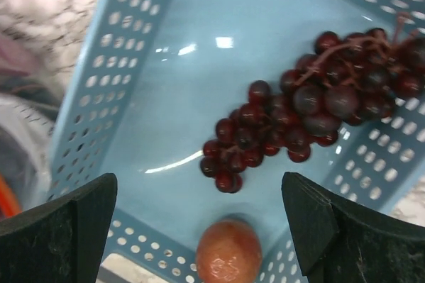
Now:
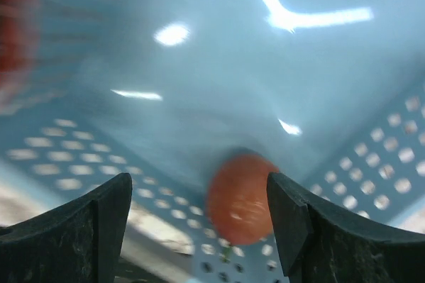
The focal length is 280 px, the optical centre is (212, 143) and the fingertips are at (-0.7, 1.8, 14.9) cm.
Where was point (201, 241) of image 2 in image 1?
out of view
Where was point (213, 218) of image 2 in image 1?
[201, 275]
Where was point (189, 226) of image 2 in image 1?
[186, 282]
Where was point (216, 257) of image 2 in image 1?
out of view
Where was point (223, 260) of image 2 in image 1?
out of view
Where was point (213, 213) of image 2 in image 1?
[201, 270]
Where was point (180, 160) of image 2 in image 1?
[180, 225]
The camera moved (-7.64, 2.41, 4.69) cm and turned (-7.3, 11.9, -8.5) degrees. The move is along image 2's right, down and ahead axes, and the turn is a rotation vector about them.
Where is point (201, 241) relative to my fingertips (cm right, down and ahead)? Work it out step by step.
In image 1: out of view, so can't triangulate
Estimated depth ≈ 21.1 cm
Right of the camera = (x − centre x) × depth / focal length = (201 − 212) × 21.1 / 280 = -0.8 cm
Down from the camera = (y − centre y) × depth / focal length = (241 − 143) × 21.1 / 280 = 7.4 cm
Offset = (right, down, depth) − fingertips = (-0.8, 7.4, 21.1) − (-0.7, 1.8, 14.9) = (-0.1, 5.6, 6.2) cm
Is that point where the fingertips would close? no
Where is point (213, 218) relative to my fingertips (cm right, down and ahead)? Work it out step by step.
In image 1: (201, 275)
Lens distortion: small
With the camera's turn undone = (201, 275) rotated by (7.3, -11.9, 8.5) degrees = (127, 230)
Disparity in x = 127 − 213 = -86 px
Pixels from centre = 127 − 212 = -85 px
Depth = (focal length × move right − pixels from centre × move ahead) / disparity = (280 × (-7.64) − (-85) × 4.69) / (-86) = (-2139.2 − (-398.65)) / (-86) = -1740.55 / (-86) = 20.2 cm
Right of the camera = (x − centre x) × depth / focal length = (213 − 212) × 20.2 / 280 = 0.1 cm
Down from the camera = (y − centre y) × depth / focal length = (218 − 143) × 20.2 / 280 = 5.4 cm
Offset = (right, down, depth) − fingertips = (0.1, 5.4, 20.2) − (-0.7, 1.8, 14.9) = (0.8, 3.6, 5.3) cm
Is that point where the fingertips would close? no
